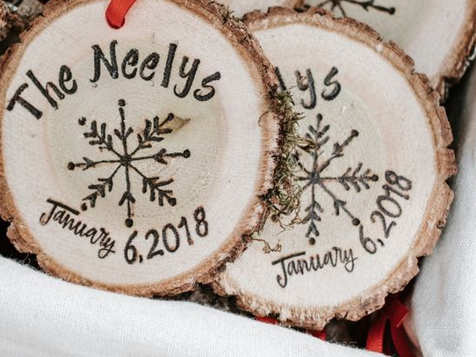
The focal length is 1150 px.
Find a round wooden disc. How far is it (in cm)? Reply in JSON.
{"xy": [348, 175], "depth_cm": 28.4}
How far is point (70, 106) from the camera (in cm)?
27.4
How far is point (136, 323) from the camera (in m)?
0.261
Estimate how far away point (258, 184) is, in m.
0.267
